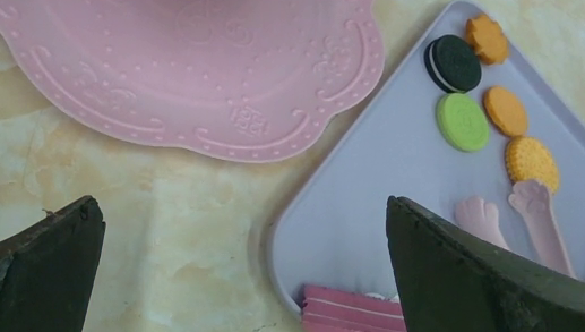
**Question:** camera to the spot at [60, 105] distance pls
**Answer:** 199 mm

**Question:** camera to the spot at [211, 130] distance pls
**Answer:** 247 mm

**Question:** camera to the spot at [426, 248] distance pls
**Answer:** 122 mm

**Question:** camera to the spot at [508, 3] distance pls
**Answer:** 465 mm

**Question:** camera to the spot at [27, 248] distance pls
**Answer:** 97 mm

**Question:** camera to the spot at [28, 284] distance pls
**Answer:** 94 mm

**Question:** If you measured straight from the spot at [27, 248] to the spot at [508, 3] with a ruler, what would you get?
**Answer:** 477 mm

**Question:** Less than 190 mm from the camera: is that where the spot at [244, 82] is? Answer yes or no.
**Answer:** no

